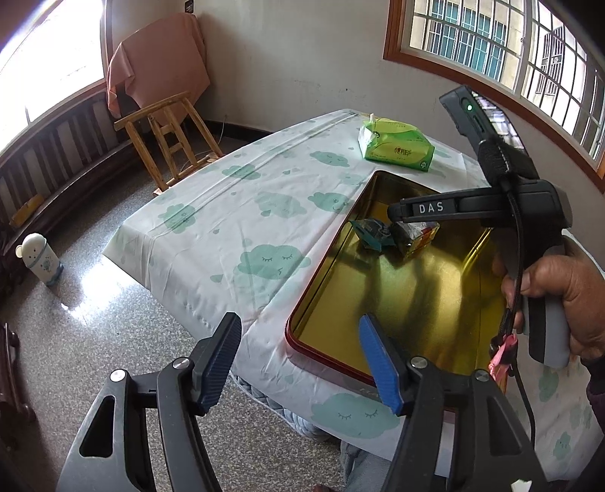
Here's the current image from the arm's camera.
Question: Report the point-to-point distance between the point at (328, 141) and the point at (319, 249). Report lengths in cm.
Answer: 29.5 centimeters

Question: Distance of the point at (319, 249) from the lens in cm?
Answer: 24.5 centimeters

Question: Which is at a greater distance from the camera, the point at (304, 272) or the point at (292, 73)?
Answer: the point at (292, 73)

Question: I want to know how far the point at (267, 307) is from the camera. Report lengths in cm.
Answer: 19.9 centimeters

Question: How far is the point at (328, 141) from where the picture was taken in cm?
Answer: 43.1 centimeters

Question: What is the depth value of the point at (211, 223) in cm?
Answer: 26.4 centimeters

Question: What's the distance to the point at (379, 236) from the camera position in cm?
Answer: 22.8 centimeters

